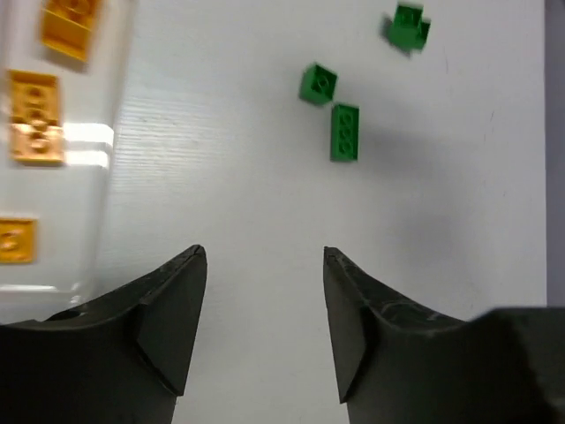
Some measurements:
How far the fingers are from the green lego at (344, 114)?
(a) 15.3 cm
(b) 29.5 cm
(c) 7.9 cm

b

